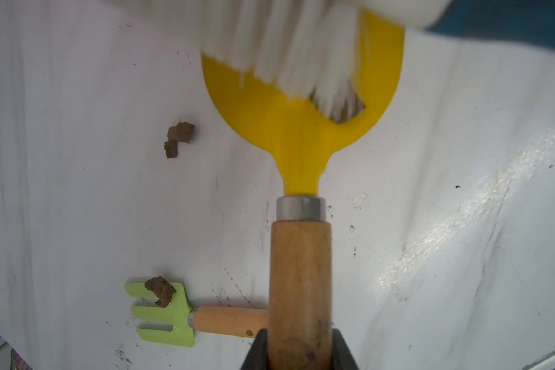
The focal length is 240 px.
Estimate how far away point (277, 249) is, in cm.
8.0
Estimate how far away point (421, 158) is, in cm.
17.4
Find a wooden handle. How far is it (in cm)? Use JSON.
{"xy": [300, 281], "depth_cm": 7.6}
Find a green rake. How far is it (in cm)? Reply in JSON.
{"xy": [163, 314], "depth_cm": 26.1}
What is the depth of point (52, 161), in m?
0.264
